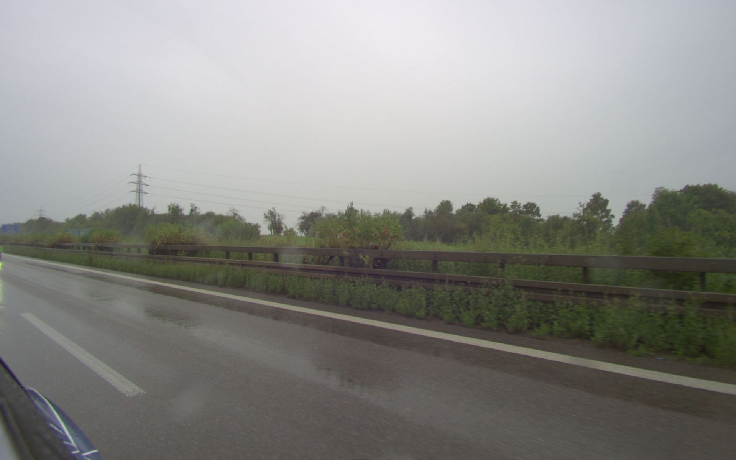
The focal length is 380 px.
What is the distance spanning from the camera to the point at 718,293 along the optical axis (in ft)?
15.0

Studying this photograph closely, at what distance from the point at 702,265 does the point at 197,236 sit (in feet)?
47.7

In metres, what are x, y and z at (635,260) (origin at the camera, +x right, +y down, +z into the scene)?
(3.85, 0.44, 5.38)

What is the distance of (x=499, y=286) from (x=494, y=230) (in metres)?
1.45

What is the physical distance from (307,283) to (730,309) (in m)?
7.61

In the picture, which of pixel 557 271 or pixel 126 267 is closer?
pixel 557 271

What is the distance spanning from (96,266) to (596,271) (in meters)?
21.9

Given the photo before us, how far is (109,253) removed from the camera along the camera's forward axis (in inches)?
783

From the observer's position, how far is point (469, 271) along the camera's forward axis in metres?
7.27

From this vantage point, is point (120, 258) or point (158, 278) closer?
point (158, 278)

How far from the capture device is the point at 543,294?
19.4 ft

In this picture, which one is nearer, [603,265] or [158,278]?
[603,265]

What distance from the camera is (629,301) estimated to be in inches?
204

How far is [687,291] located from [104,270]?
20.8 meters

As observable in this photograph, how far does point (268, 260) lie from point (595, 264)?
9.50 meters

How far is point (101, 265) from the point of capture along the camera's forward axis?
19.0 meters

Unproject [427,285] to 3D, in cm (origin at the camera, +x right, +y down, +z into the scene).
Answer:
(123, 104, 717)

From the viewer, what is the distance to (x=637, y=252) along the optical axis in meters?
5.76

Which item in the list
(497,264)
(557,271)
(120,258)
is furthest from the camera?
(120,258)

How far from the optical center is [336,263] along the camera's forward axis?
996 cm

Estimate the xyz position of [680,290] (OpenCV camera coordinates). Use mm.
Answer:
(4125, 782, 4963)

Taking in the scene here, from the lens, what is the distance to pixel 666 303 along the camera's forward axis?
15.7 ft

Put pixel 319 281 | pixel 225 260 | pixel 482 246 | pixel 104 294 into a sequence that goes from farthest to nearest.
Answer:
pixel 225 260
pixel 104 294
pixel 319 281
pixel 482 246
